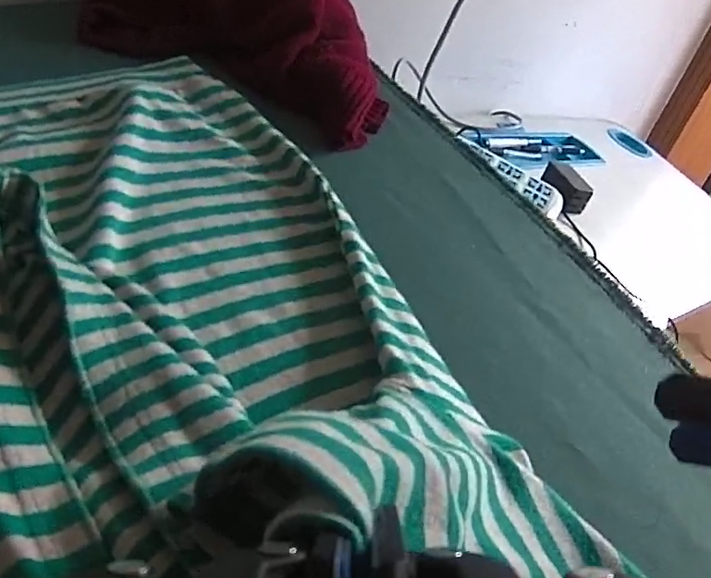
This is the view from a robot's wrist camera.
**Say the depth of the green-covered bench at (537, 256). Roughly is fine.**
About 0.48m.

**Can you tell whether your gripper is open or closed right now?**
No, too little of the gripper is clearly visible at the edge of the view to tell.

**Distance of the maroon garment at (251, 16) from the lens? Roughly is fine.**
About 0.55m.

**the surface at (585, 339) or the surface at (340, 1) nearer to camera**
The surface at (585, 339).

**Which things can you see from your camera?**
Striped garment, dark red knit, green cloth, power strip, black adapter, cables, blue tray

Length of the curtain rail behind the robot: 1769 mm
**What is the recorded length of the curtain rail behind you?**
1769 mm

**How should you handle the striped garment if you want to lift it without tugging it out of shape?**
Pinch a raised fold gently and lift slowly so the soft fabric isn't stretched.

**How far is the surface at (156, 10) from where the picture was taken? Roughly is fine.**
About 0.56m.

